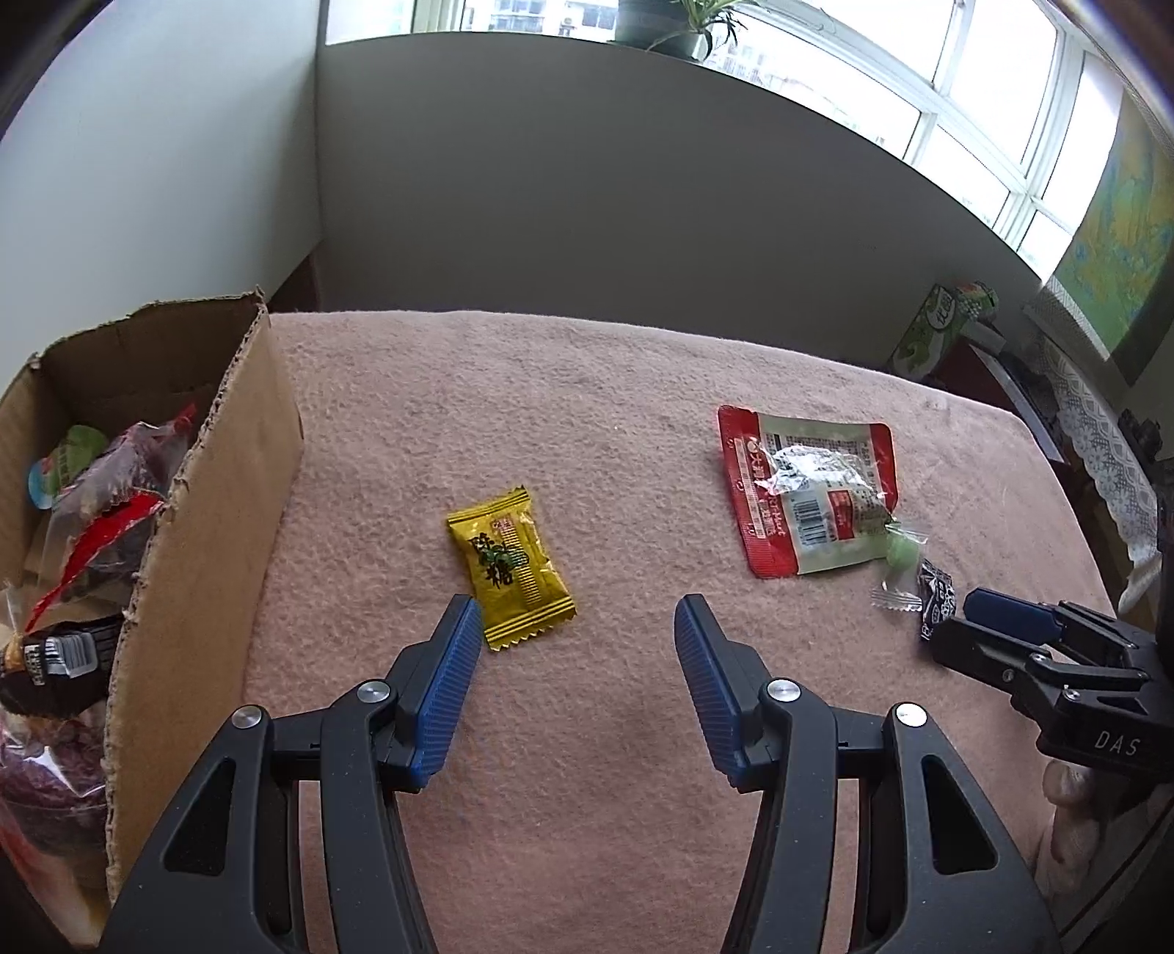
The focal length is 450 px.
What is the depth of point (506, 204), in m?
0.543
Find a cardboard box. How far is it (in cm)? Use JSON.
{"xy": [210, 356], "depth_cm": 11.8}
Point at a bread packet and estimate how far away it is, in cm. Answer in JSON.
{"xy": [519, 591], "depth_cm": 13.1}
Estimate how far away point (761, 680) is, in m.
0.078
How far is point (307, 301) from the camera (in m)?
0.594
